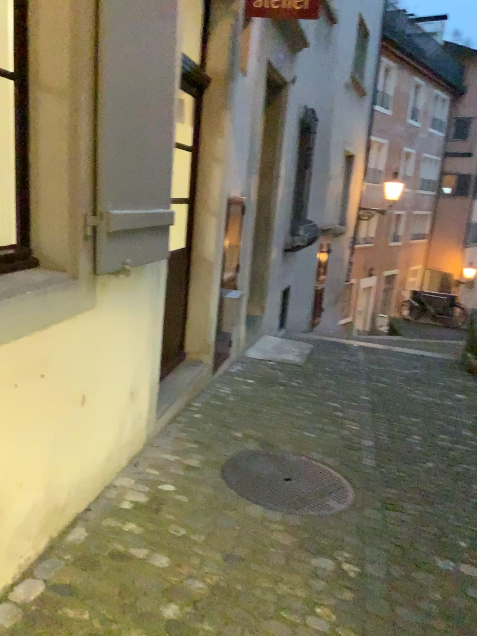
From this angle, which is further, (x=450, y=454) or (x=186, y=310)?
(x=186, y=310)

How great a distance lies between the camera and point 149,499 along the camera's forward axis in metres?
2.40

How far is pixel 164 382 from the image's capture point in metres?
3.77

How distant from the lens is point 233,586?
1882 mm

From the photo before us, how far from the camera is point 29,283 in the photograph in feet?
5.74

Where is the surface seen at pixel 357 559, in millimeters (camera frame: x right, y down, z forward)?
(494, 1019, 2158)

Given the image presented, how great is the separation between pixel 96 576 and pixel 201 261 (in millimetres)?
2585

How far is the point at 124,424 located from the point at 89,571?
2.52 ft

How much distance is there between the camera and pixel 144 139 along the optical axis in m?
2.09

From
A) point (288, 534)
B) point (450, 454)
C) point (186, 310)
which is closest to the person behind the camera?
point (288, 534)

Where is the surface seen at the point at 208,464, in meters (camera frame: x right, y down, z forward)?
(-0.16, 0.84, 2.87)

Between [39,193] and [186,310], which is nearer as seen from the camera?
[39,193]

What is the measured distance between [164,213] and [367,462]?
6.49ft

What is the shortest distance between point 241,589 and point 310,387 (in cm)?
282

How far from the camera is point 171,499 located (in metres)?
2.42

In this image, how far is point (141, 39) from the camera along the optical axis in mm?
2033

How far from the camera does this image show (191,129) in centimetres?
394

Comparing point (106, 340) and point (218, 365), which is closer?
point (106, 340)

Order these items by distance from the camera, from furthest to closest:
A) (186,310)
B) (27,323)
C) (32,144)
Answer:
(186,310) → (32,144) → (27,323)

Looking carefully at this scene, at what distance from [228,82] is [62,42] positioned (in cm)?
221

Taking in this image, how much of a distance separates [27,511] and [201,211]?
2.67 meters

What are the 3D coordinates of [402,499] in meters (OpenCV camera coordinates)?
(0.87, 0.99, 2.76)

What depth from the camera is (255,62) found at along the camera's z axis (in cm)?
434
